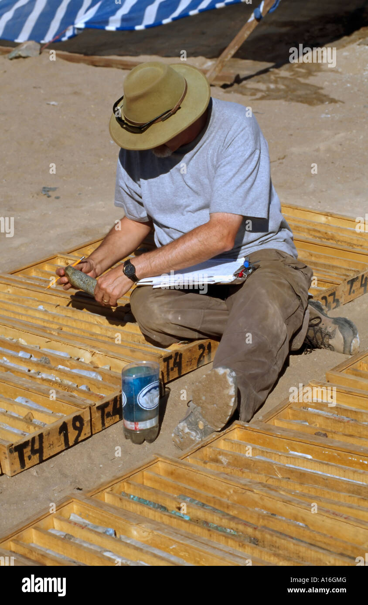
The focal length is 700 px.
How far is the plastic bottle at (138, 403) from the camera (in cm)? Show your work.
Edge pixels: (140, 362), (140, 444)
Actual size ≈ 34.3 cm
Size in the image = 444 - 362 = 82 px
Depth = focal length × actual size / size in the image = 700 × 34.3 / 82 = 292.8 cm
